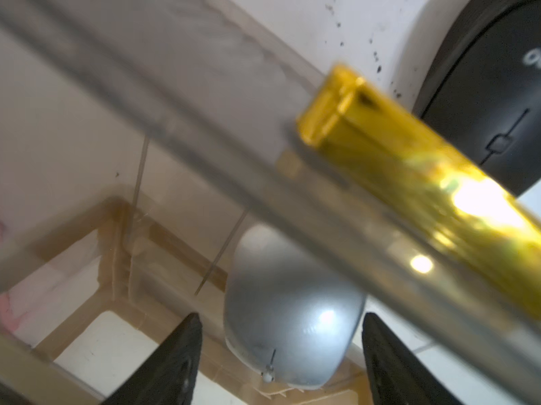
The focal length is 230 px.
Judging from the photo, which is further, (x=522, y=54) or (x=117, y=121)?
(x=117, y=121)

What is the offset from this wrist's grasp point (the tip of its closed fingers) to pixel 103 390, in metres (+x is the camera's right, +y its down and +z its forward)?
(-0.249, 0.209, 0.249)

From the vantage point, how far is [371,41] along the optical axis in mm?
104

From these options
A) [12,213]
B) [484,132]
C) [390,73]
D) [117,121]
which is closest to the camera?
[484,132]

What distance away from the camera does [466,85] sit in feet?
0.27

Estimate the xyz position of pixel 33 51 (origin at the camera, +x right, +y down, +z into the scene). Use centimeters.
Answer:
(-15.8, -9.4, 15.5)

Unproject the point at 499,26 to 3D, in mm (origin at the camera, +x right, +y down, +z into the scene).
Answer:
(78, -56, 74)

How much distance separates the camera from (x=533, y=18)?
70 millimetres

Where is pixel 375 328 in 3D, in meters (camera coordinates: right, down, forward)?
(0.042, 0.047, 0.089)

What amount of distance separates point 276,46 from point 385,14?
2.01 inches

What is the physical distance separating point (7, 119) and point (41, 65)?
0.07 m

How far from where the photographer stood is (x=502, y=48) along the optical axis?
0.247ft

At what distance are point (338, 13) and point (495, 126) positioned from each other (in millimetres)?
80

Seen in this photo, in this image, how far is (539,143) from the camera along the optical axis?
0.08 meters

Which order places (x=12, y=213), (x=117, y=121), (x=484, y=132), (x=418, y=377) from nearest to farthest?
(x=418, y=377) → (x=484, y=132) → (x=117, y=121) → (x=12, y=213)

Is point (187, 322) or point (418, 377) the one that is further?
point (187, 322)

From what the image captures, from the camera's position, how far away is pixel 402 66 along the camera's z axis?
10.5cm

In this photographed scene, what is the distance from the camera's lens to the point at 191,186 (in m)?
0.17

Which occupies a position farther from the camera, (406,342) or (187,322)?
(406,342)

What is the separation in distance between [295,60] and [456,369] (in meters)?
0.23

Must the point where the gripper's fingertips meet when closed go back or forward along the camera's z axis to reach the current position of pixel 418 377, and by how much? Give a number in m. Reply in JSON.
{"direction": "back", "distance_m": 0.031}

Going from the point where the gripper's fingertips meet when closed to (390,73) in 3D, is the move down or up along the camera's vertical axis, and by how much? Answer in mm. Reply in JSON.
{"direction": "up", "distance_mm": 108}

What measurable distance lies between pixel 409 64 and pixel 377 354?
0.388 feet

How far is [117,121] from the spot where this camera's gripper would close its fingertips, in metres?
0.16

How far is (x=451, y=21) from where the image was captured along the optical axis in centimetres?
9.4

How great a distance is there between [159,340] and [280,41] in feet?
0.99

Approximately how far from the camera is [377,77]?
0.11 meters
